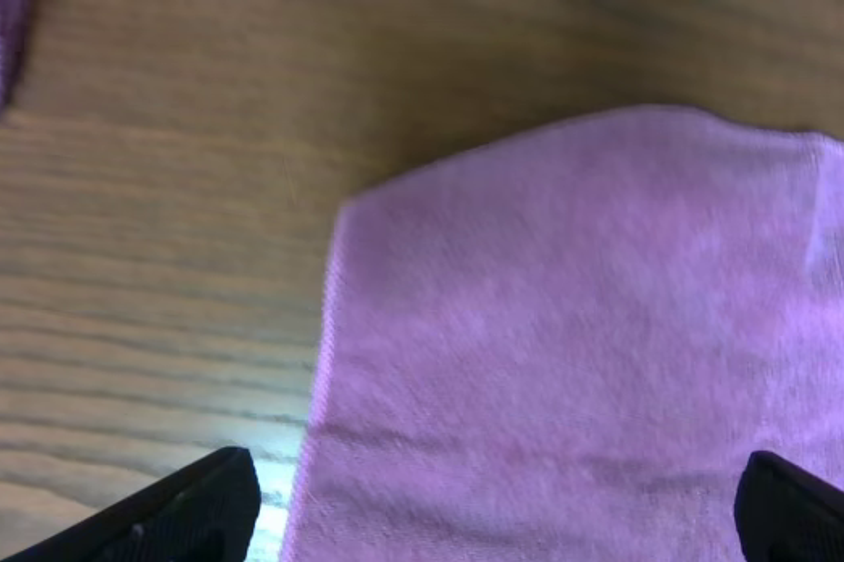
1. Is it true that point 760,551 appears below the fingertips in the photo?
Yes
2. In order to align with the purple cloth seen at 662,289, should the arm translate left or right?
Right
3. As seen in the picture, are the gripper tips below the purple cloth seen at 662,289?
Yes
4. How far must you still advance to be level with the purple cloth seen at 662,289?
About 4.5 in
